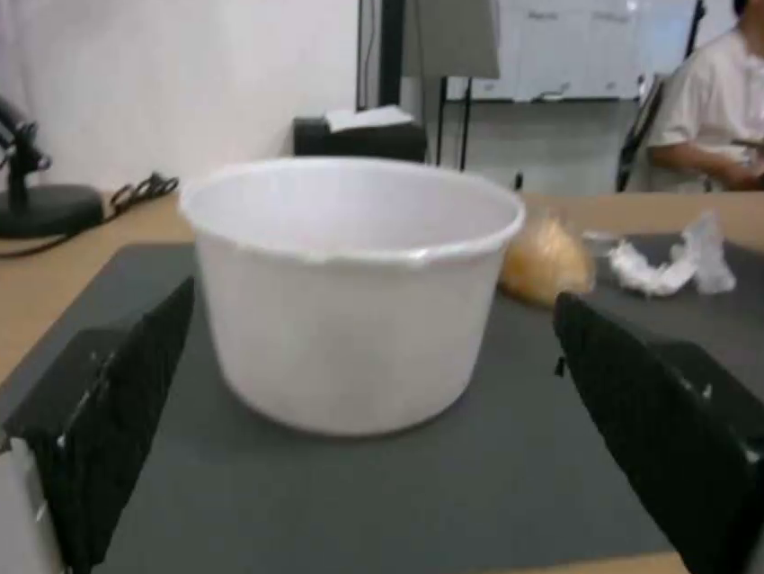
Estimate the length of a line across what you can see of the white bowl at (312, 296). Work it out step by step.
Real size ≈ 16.9 cm
Endpoints: (206, 296), (492, 296)
Apparent size = 492 - 206 = 286 px
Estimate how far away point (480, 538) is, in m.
0.207
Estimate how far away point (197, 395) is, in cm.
28.6
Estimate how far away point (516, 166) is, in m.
2.987
